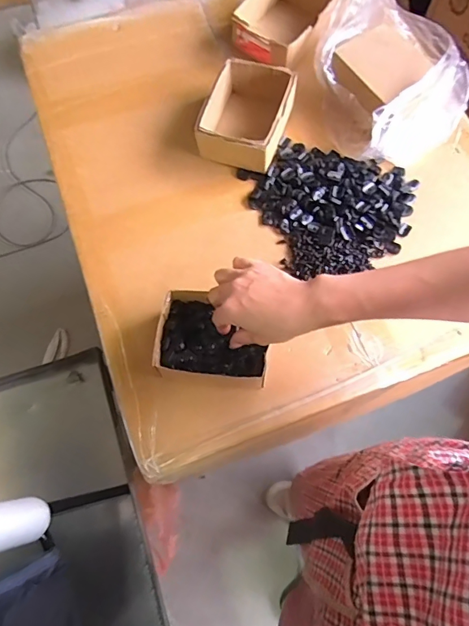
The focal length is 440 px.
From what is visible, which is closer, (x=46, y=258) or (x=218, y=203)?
(x=218, y=203)

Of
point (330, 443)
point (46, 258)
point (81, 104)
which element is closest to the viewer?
point (81, 104)

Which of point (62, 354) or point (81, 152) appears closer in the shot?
point (81, 152)

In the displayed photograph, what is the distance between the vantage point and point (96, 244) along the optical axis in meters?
0.584

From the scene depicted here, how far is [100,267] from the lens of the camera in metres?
0.574

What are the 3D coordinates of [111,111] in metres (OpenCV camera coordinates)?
(-0.178, -0.290, 0.644)

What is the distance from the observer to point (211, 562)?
1176 mm

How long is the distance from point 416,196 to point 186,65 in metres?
0.400

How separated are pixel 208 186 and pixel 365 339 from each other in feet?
0.983

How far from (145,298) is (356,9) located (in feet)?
1.742

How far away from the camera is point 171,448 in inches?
19.34

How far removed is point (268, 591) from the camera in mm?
1176

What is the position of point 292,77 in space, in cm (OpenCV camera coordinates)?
(7.9, -32.1, 60.9)

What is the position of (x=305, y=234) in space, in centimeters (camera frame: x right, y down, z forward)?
(9.5, -10.3, 58.4)

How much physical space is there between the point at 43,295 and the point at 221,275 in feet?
4.155

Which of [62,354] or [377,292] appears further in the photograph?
[62,354]

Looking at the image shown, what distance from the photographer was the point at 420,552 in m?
0.264

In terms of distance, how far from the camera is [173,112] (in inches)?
25.88

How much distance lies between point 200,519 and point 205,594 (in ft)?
0.621

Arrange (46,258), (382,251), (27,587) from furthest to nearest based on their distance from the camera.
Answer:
1. (46,258)
2. (382,251)
3. (27,587)

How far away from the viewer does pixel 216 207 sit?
1.995ft

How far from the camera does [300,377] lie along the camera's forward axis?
52.2 cm

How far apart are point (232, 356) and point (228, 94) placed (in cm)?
38.1
